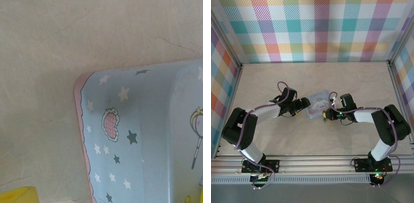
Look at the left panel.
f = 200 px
<question>what sideways move puts the gripper in line with the tin located at (160, 151) in millimetres? Return JSON. Positive means right.</question>
<answer>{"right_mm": 15}</answer>
